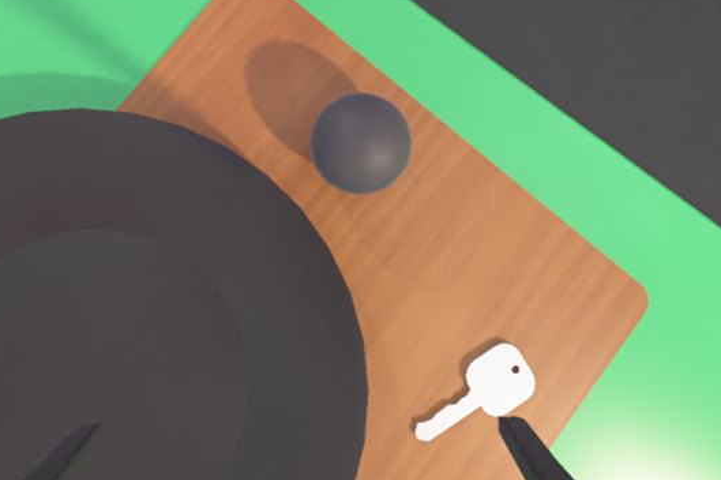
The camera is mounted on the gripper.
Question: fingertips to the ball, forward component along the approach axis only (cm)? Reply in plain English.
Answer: For the fingertips to be even with the ball, the arm must advance 6.1cm.

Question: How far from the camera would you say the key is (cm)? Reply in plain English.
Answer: The distance from the camera to the key is 21.7cm.

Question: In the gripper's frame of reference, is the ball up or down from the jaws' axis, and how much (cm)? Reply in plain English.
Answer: In the wrist view, the vertical jog that puts the tool tip in line with the ball is 6.7cm up.

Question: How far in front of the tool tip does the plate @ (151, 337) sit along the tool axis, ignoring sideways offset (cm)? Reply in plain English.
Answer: Depth-wise, along the approach, the plate lies in front of the fingers by 8.1cm.

